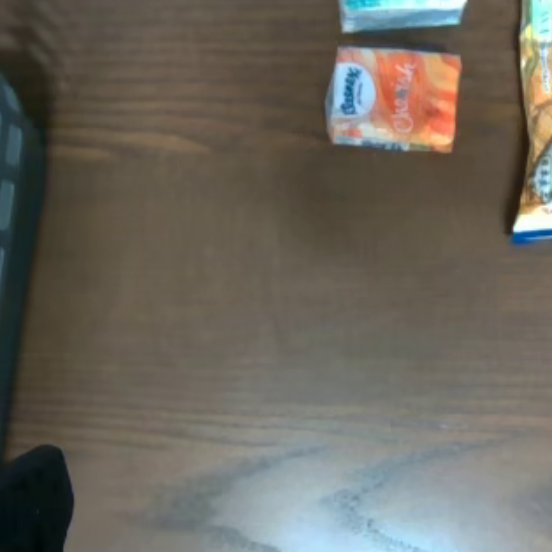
Query: Planning a pinch grasp: is the small orange packet narrower than the 6 cm finger gap?
Result: no
